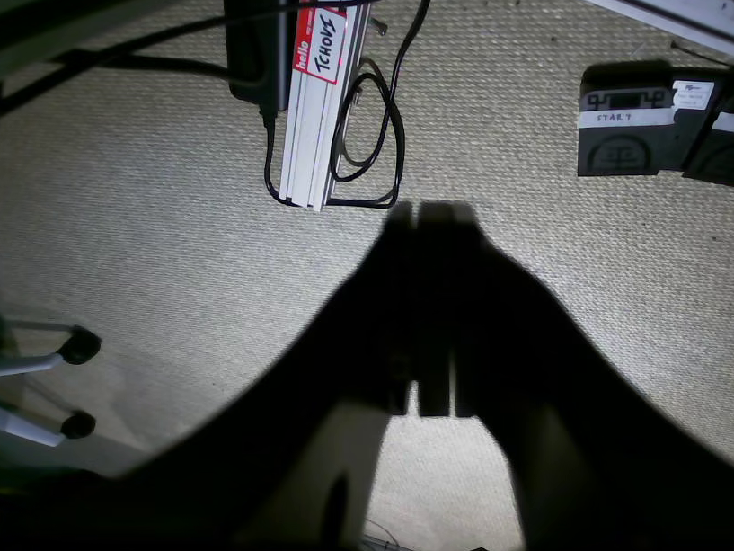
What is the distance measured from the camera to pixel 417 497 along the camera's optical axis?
1.268 metres

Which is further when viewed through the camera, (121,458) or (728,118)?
(121,458)

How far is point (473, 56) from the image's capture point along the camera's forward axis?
54.0 centimetres

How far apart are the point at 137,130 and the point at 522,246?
0.587 m

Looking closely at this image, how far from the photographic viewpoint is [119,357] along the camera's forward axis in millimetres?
1209

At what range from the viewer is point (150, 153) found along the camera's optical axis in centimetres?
79.5

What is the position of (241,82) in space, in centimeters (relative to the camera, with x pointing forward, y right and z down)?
(59.5, -14.2, -22.4)

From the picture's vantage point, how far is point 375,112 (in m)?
0.624

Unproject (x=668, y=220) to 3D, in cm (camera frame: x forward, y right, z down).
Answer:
(59.2, 39.5, -7.2)

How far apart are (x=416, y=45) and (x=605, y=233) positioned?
34.7 cm

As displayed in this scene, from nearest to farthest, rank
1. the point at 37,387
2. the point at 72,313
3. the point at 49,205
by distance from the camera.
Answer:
the point at 49,205 → the point at 72,313 → the point at 37,387

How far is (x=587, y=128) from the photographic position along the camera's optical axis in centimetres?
51.0

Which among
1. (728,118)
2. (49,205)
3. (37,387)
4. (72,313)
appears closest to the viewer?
(728,118)

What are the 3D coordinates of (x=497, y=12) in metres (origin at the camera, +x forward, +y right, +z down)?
(0.503, 0.138, -0.280)

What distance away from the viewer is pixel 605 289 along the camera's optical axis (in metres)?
0.694

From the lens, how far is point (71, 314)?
1.145m

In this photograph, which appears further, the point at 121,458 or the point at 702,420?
the point at 121,458

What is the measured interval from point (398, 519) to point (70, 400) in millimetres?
926

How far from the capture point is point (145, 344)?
3.763ft

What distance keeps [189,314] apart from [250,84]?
22.45 inches

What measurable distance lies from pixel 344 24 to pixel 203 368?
85.4cm

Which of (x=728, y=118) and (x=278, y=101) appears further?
(x=278, y=101)

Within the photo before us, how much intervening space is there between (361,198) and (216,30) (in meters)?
0.275
